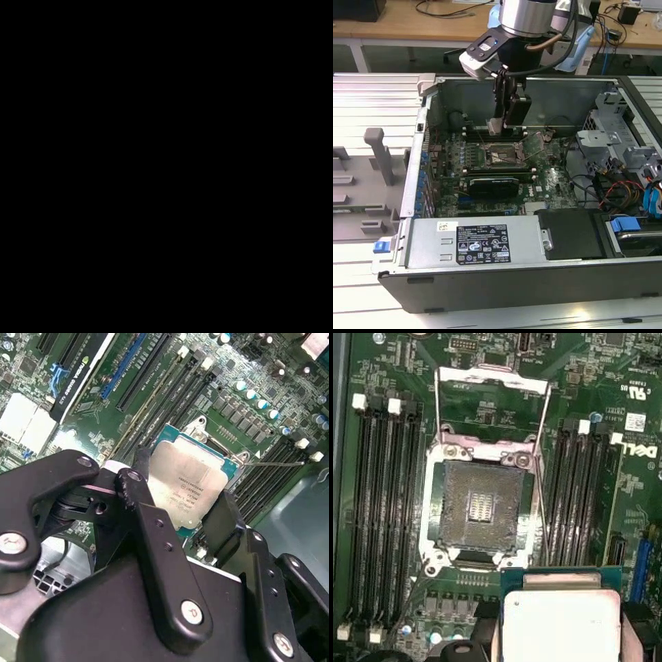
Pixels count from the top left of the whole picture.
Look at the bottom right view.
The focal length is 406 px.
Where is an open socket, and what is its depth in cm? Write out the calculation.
Location: (475, 508)
Opposite edges: (426, 468), (540, 478)
Size in the image = √((540 - 426)² + (478 - 468)²) = 114 px
Actual size ≈ 7.4 cm
Distance = focal length × actual size / size in the image = 406 × 7.4 / 114 = 26.4 cm
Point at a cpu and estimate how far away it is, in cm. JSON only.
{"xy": [561, 642], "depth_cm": 14.3}
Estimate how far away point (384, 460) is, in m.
0.258
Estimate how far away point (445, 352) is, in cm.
25.4
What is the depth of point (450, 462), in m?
0.260
